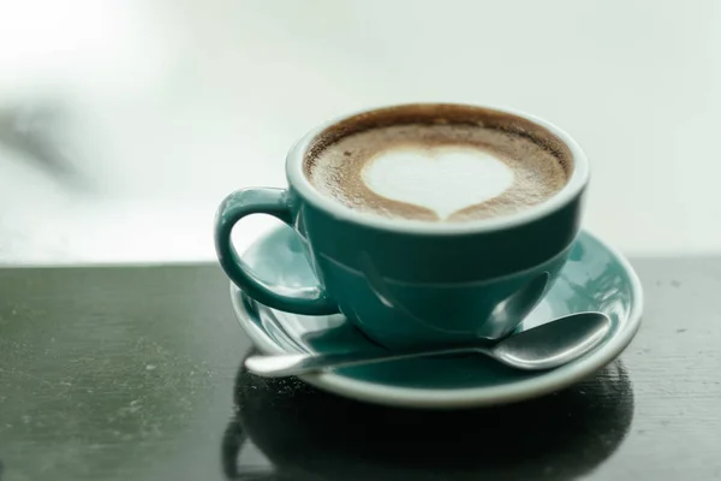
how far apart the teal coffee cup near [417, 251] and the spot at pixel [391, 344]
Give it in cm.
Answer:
Approximately 5.1 cm.
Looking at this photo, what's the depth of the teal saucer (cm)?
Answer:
Approximately 45.8 cm.
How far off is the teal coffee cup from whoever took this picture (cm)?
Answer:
Approximately 43.4 cm.
